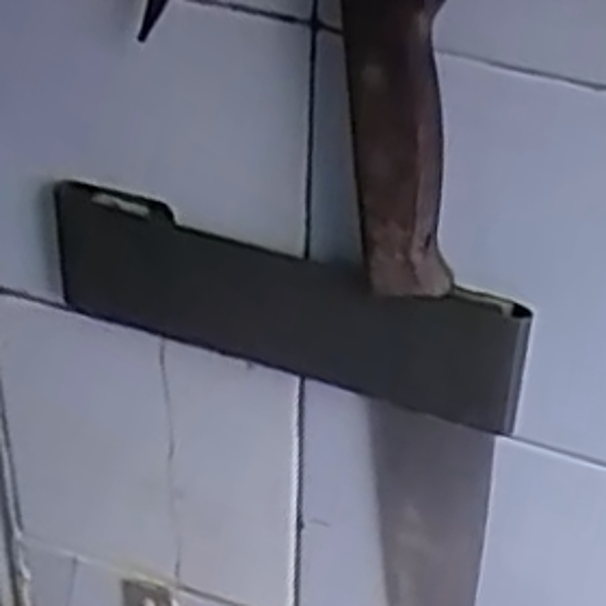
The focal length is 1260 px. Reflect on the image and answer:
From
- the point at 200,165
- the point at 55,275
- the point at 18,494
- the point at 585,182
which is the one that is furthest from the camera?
the point at 18,494

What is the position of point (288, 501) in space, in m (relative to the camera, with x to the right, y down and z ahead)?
(-0.006, 0.088, 0.559)

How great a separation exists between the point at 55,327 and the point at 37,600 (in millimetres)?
187

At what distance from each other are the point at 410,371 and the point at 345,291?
40 millimetres

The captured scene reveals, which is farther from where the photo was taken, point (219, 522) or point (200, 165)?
point (219, 522)

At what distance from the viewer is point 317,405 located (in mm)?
522

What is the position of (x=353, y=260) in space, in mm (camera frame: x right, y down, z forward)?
(19, -16, 478)

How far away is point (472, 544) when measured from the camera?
20.71 inches

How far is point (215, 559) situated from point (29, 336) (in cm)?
13.4

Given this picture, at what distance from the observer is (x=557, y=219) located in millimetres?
438

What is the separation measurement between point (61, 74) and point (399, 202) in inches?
5.82

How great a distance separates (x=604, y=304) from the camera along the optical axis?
1.473 ft

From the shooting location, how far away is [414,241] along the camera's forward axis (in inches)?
17.09

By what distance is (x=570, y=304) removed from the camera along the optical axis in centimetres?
45.4

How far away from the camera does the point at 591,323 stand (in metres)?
0.454

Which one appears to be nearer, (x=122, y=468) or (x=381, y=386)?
(x=381, y=386)

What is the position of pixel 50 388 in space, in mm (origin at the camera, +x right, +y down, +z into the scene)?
(-114, 39, 580)

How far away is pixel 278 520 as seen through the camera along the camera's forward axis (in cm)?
56.6

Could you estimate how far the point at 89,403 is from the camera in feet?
1.884

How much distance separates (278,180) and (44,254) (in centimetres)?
12.3

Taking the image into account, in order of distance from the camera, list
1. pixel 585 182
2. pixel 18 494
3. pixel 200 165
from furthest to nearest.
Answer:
pixel 18 494, pixel 200 165, pixel 585 182

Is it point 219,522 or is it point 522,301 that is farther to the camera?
point 219,522

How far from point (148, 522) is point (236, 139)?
21.5cm
